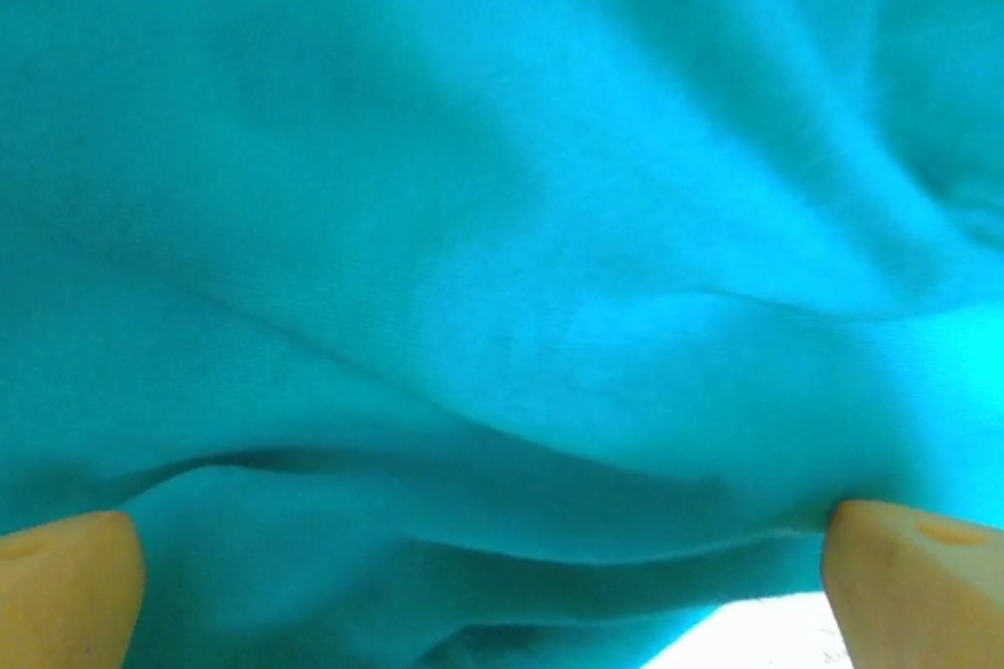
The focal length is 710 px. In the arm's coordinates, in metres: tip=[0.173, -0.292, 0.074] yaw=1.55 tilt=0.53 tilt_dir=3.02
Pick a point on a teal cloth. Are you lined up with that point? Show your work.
Teal cloth: pixel (471, 234)
Going straight down, the gripper lands at: (477, 523)
Offset right in the image ~ -0.001 m
Offset up in the image ~ 0.041 m
Image right, in the arm's axes = (cos(yaw), sin(yaw)) = (cos(1.55), sin(1.55)) = (0.021, 1.000)
Image up, in the arm's axes = (-sin(yaw), cos(yaw)) = (-1.000, 0.021)
Move = offset right * image right + offset up * image up = -0.001 * (0.021, 1.000) + 0.041 * (-1.000, 0.021) = (-0.041, 0.000) m
New position = tip + move = (0.173, -0.292) + (-0.041, 0.000) = (0.132, -0.292) m
Length of the move = sqrt((-0.041)**2 + 0.000**2) = 0.041 m
Lined up (within 0.02 m)? 0.041 >= 0.02, so no
